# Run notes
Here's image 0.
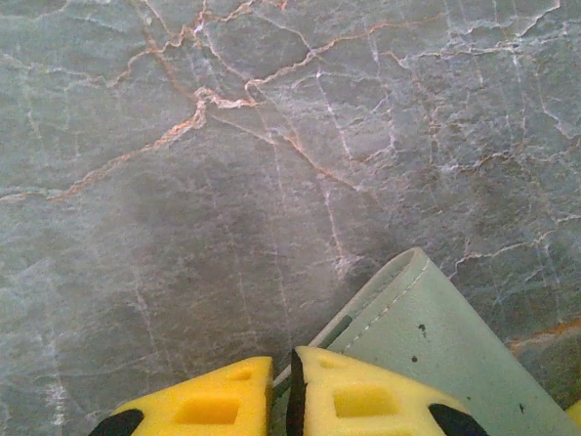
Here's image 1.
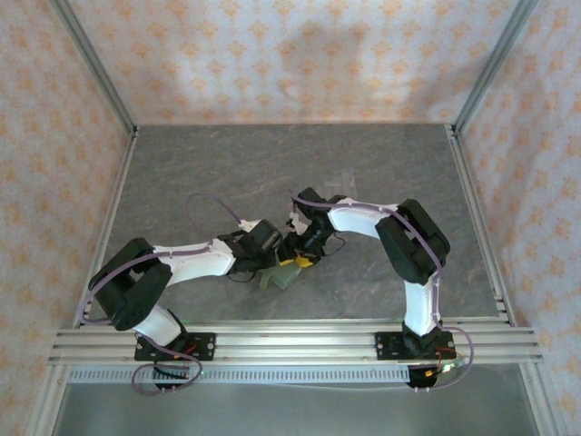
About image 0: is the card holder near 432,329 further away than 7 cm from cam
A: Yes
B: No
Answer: A
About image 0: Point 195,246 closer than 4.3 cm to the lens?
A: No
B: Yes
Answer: A
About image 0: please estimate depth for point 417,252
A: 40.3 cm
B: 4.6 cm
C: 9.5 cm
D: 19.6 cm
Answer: C
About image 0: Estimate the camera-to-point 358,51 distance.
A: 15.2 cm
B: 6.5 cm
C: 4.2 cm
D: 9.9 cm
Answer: D
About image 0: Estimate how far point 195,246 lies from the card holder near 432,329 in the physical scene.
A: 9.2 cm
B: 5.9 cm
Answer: B
